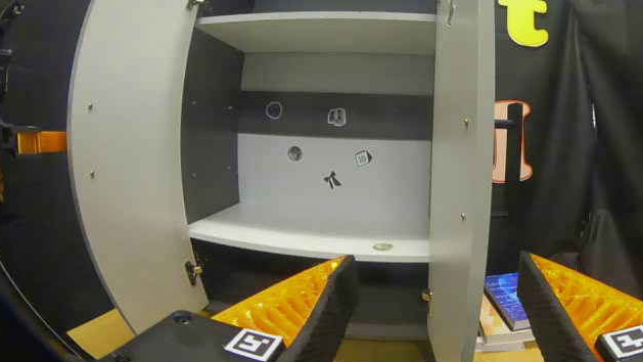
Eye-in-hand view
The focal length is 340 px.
Q1. Quick one: point (288,179) or point (470,282), which is farther out from the camera?
A1. Point (288,179)

Q2. I'm wondering how far point (422,105) is from point (418,246).
A2. Around 15 in

Q3. What is the distance between point (611,11) and point (297,191), measured point to point?
A3. Around 46 in

Q4. Compute the norm of the vector from point (369,333) to point (470,282).
A4. Around 17 in

Q5. depth of point (611,11)
A5. Around 24 in

Q6. Please tell me whether point (418,246) or point (297,191) is farther from the camera.
A6. Point (297,191)

Q7. depth of point (422,105) relative to point (369,333), how much more
A7. Around 5 in

